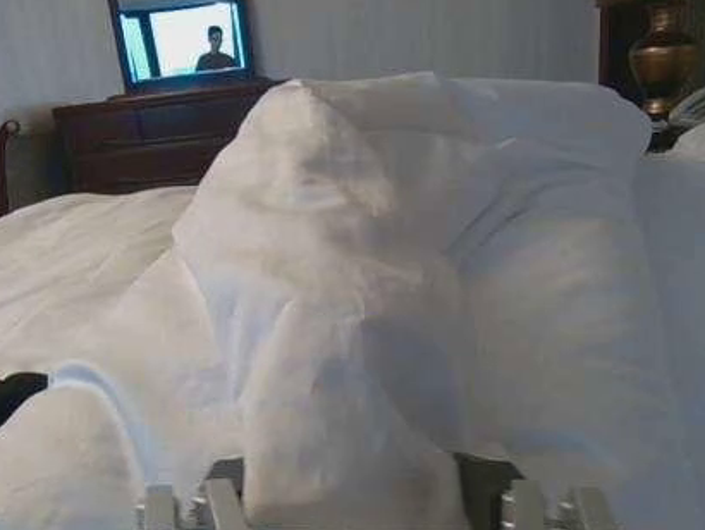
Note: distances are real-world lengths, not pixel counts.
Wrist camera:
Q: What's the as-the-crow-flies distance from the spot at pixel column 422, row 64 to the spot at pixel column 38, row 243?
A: 2.60 meters
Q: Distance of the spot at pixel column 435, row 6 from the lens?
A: 3.55 meters
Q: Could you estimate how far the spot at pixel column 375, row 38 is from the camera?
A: 3.59 meters
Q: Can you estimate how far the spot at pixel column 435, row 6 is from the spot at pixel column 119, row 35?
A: 1.63 meters
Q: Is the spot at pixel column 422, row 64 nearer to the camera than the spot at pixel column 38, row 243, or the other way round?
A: the spot at pixel column 38, row 243
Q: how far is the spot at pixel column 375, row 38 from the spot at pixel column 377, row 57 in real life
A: 0.09 meters
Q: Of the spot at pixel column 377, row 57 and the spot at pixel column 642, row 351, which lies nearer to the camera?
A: the spot at pixel column 642, row 351
